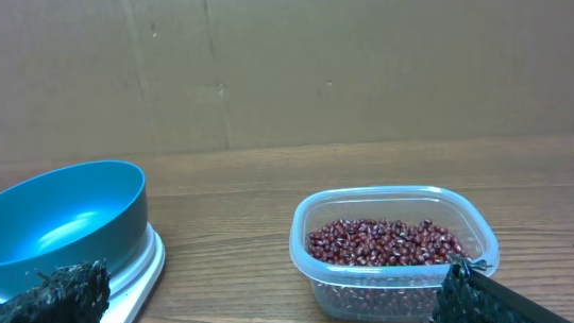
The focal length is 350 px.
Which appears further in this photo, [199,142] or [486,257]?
[199,142]

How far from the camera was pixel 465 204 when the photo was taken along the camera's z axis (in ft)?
1.015

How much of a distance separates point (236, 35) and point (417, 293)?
1.529 ft

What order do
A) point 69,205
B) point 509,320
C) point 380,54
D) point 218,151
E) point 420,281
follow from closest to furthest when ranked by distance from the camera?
point 509,320 < point 420,281 < point 69,205 < point 380,54 < point 218,151

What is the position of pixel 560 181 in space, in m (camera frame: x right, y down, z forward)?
(0.358, 0.026, 0.458)

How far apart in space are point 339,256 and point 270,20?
0.398 meters

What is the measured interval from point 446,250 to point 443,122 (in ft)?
1.160

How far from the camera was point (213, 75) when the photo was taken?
594mm

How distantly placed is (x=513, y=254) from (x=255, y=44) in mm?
454

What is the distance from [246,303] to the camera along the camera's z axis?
1.063ft

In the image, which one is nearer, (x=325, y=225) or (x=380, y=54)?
(x=325, y=225)

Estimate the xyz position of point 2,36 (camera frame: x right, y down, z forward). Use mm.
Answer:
(-506, -222, 590)

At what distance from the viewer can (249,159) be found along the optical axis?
23.68 inches

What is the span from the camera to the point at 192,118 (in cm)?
63.1

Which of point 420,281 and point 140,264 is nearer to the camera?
point 420,281

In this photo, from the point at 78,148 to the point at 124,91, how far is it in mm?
170

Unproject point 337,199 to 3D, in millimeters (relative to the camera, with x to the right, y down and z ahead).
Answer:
(50, 37, 345)

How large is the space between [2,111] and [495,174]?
87.5 cm

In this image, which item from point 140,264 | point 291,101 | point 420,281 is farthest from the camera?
point 291,101

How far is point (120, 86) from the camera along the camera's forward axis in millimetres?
614

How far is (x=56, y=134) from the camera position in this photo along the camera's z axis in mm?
668

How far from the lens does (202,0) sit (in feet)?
1.773

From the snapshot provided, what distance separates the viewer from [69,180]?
38.7 centimetres
